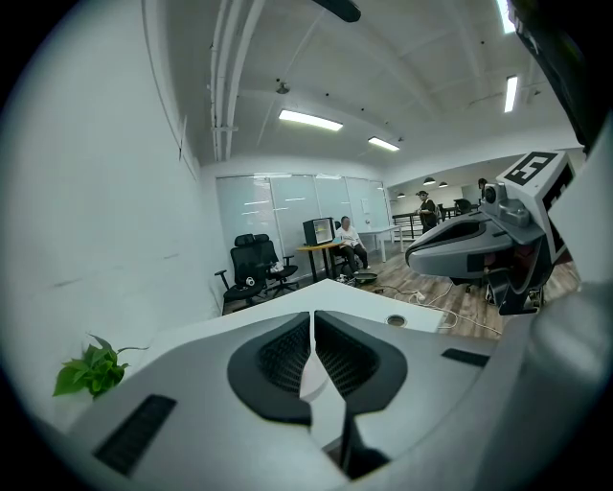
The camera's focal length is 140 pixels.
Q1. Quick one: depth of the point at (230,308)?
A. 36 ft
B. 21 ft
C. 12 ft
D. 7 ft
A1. D. 7 ft

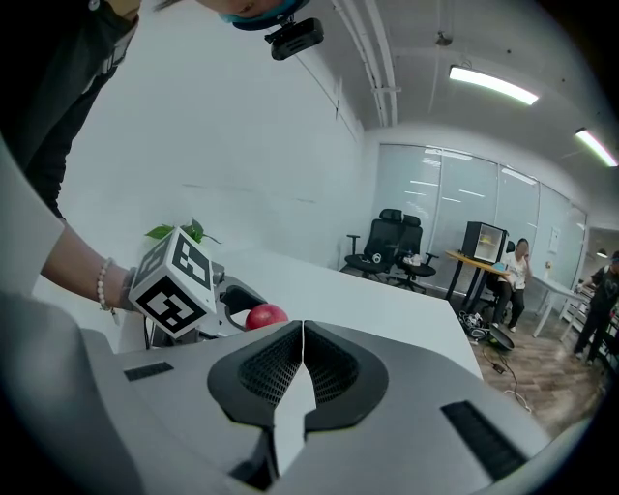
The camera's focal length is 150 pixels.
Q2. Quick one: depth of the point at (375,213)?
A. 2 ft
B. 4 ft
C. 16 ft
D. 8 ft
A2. D. 8 ft

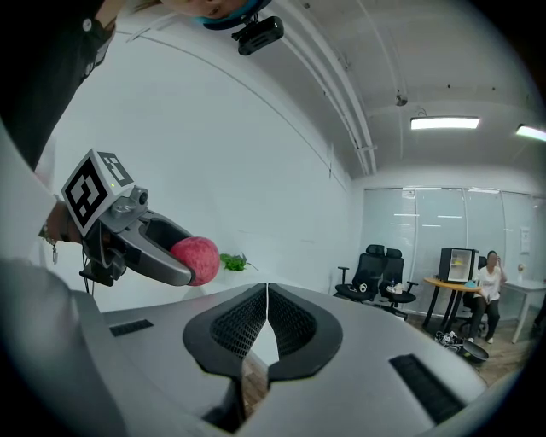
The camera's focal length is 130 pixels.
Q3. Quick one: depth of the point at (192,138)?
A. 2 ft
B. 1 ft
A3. A. 2 ft

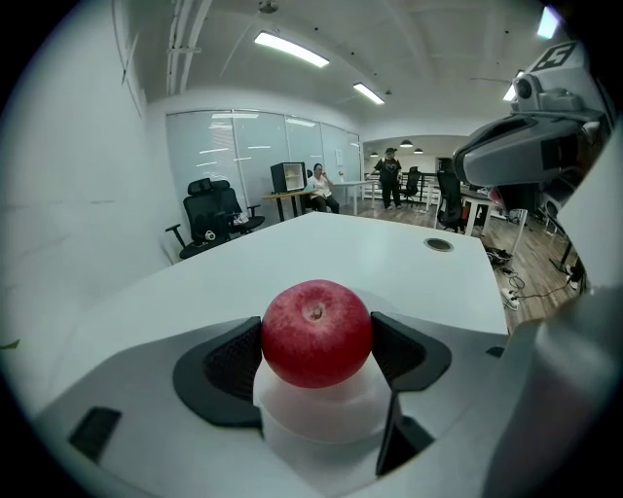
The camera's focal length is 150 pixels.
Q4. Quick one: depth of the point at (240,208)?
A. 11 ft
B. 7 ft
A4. B. 7 ft

